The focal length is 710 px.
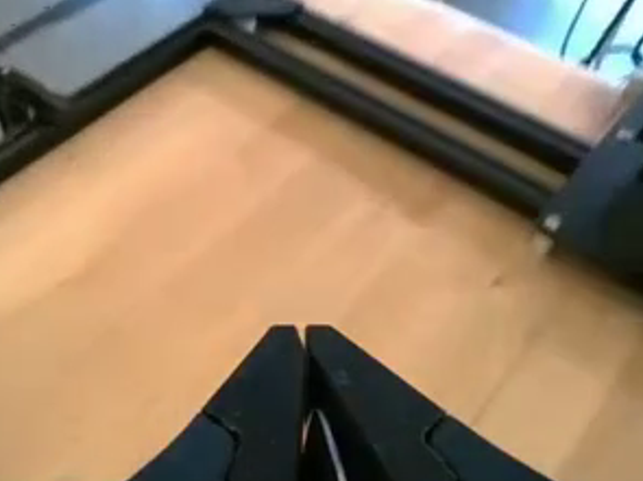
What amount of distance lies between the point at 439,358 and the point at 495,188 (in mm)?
136

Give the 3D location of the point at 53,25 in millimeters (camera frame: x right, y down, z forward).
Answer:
(-802, -646, 2012)

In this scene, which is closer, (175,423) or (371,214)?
(175,423)

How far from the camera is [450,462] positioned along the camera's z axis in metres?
0.066

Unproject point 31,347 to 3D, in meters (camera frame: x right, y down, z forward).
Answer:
(-0.169, 0.062, 0.392)

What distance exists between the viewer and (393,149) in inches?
20.49

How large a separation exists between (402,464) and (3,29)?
7.314 feet

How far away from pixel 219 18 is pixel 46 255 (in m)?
0.259

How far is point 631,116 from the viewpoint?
517mm

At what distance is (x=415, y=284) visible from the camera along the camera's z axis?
0.445 metres

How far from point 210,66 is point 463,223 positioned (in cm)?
24.0

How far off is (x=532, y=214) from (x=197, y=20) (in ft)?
1.007

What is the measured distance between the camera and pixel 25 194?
465 millimetres

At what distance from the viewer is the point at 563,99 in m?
0.555

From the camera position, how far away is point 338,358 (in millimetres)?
92

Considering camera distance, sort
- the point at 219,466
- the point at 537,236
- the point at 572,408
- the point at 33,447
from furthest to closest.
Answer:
1. the point at 537,236
2. the point at 572,408
3. the point at 33,447
4. the point at 219,466

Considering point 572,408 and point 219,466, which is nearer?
point 219,466

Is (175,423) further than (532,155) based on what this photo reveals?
No

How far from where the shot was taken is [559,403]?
40.3 centimetres

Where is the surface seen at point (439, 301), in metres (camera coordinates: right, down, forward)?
(0.069, 0.037, 0.438)

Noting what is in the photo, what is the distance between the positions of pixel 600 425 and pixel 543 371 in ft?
0.128

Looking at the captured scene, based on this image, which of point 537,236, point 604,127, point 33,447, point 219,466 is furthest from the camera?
point 604,127

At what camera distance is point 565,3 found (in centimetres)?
222.4
